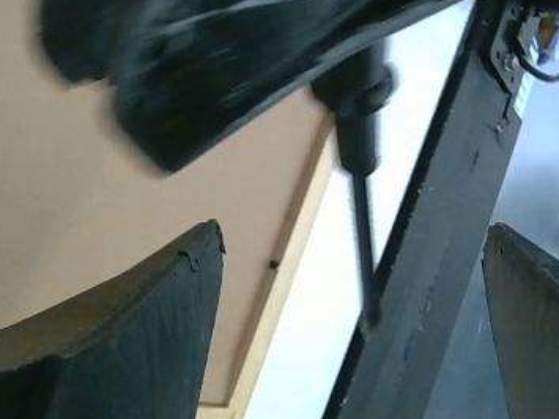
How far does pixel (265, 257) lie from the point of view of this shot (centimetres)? 31.9 cm, roughly.
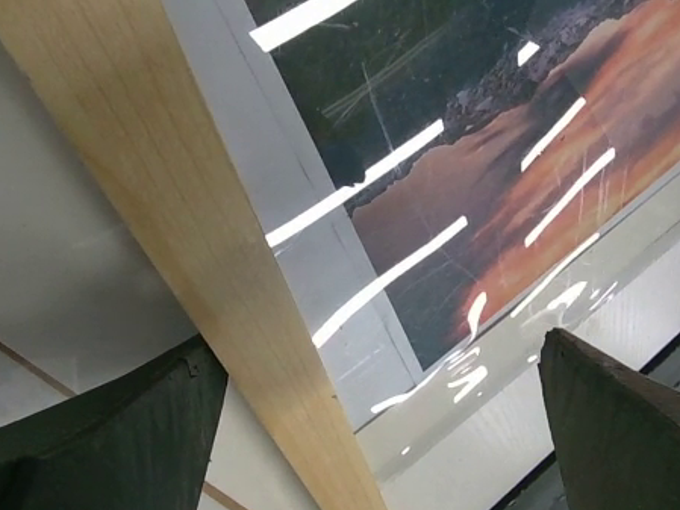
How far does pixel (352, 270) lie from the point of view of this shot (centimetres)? 16.6 cm, roughly.
